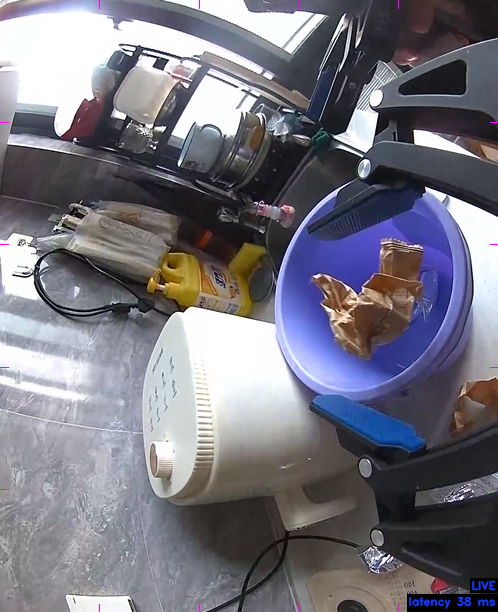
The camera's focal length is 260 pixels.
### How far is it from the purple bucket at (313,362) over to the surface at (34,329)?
About 44.8 cm

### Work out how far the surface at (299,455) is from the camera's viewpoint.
About 20.7 cm

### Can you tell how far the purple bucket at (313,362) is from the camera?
About 24.0 cm

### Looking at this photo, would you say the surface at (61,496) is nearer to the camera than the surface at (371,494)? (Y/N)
Y

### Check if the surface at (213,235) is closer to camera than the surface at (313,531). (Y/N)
N

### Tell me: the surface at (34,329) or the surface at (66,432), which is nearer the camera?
The surface at (66,432)

